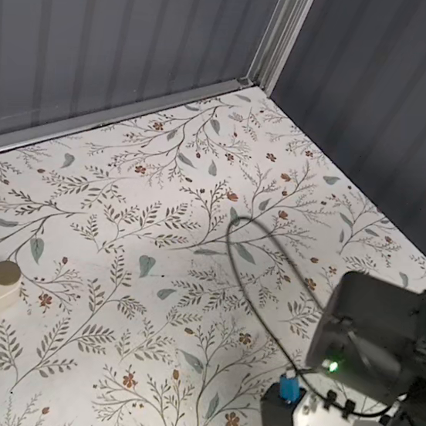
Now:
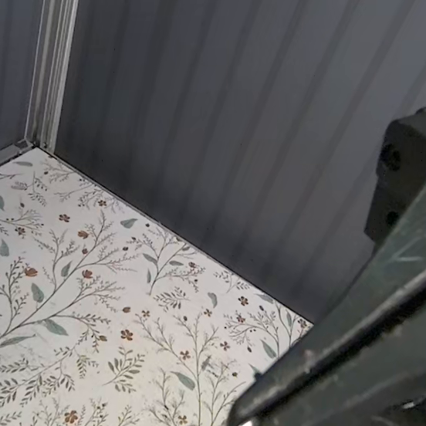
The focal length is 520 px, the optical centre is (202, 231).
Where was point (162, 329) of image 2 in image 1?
hidden
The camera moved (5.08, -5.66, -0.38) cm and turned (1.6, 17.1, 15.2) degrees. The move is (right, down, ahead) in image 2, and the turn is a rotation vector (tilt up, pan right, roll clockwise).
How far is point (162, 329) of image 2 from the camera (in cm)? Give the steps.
In image 1: hidden, so can't triangulate
Depth by eye ≈ 69.2 cm
